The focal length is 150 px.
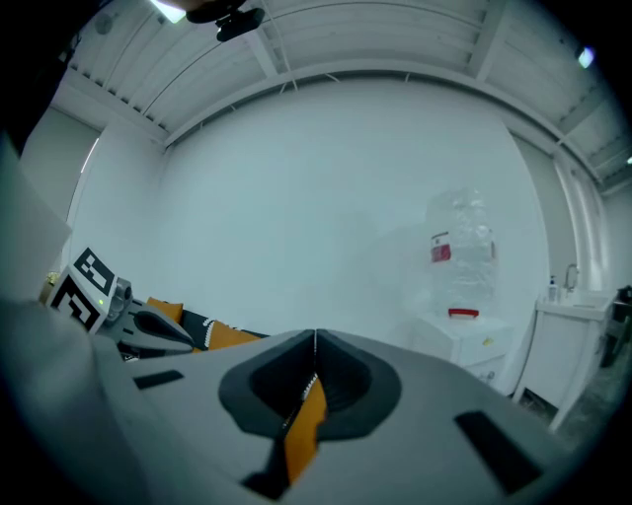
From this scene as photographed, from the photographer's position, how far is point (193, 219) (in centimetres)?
100.7

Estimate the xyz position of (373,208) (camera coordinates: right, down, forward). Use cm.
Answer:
(27.6, -22.4, 70.6)

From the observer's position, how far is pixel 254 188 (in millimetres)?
887

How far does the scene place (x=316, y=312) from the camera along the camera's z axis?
0.701m

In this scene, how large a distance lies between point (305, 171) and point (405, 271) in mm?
774

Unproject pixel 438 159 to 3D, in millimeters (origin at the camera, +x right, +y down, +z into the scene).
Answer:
(711, -557, 650)

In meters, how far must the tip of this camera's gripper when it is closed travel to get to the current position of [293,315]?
0.682

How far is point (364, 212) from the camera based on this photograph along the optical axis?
2.342 ft

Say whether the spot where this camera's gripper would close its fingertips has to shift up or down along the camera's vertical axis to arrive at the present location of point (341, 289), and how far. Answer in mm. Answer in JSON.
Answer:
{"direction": "down", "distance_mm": 120}

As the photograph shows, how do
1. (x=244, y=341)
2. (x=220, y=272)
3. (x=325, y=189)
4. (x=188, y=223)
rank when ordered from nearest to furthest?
(x=244, y=341)
(x=325, y=189)
(x=220, y=272)
(x=188, y=223)

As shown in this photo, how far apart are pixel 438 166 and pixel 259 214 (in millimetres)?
1105

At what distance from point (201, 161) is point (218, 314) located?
1.435 m

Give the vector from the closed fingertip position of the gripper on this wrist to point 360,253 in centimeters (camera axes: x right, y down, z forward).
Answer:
(20.8, -4.9, 58.6)

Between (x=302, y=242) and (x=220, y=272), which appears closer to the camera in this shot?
(x=302, y=242)

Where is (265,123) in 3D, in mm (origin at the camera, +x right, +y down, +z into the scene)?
(-450, -1091, 979)

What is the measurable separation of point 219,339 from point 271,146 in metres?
1.266

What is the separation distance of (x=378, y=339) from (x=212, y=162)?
180.2 centimetres

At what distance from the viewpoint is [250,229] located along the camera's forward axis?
851 millimetres

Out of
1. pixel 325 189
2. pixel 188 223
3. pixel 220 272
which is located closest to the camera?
pixel 325 189

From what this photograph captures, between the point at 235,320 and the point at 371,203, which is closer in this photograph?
the point at 371,203

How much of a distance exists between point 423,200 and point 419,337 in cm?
65.5

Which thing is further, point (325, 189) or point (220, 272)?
point (220, 272)

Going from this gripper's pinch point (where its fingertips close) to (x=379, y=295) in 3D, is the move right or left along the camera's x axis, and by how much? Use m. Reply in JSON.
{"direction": "right", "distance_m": 0.288}

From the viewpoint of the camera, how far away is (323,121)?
853 mm

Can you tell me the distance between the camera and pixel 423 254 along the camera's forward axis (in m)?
0.621

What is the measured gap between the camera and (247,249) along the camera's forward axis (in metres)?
0.838

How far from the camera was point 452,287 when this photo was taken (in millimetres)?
398
